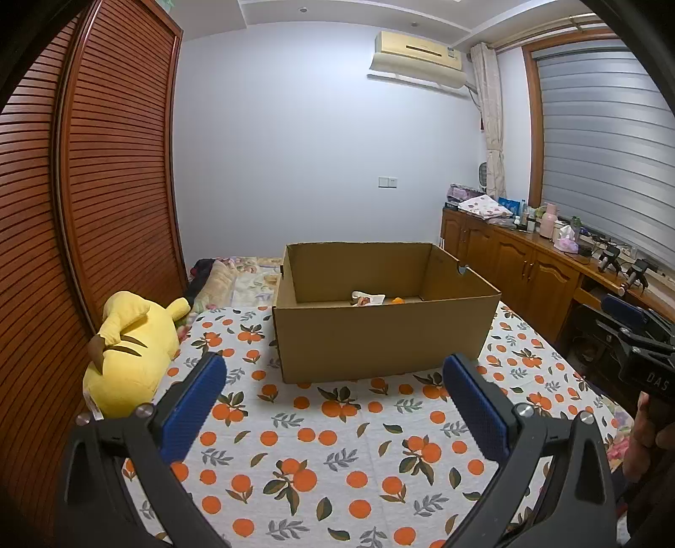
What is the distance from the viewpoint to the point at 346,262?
0.515 metres

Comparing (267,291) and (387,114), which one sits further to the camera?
(387,114)

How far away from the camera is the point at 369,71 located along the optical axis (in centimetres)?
169.0

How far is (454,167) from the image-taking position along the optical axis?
7.019 ft

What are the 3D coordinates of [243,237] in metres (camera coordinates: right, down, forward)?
(-0.807, -0.366, 2.159)

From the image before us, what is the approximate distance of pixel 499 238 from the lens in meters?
1.560

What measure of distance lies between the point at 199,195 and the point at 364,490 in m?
2.313

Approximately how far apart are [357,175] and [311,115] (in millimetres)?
657

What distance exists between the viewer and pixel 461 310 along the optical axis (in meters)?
0.309

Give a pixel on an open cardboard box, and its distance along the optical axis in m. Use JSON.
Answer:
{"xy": [379, 337], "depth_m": 0.309}

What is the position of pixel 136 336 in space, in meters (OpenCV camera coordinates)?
(-0.486, 0.138, 0.483)

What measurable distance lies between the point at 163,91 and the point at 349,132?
1.520m

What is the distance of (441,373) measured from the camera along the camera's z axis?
346 mm

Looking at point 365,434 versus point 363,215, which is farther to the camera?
point 363,215

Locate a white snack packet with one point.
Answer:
[368, 298]

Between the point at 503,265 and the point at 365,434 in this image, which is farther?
the point at 503,265

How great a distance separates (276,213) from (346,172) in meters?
0.692

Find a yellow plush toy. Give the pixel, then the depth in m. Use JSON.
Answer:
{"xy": [130, 349], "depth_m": 0.423}

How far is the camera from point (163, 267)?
1008 mm

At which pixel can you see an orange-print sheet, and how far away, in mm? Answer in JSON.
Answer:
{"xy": [338, 442], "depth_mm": 248}

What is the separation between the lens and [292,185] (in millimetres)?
2040
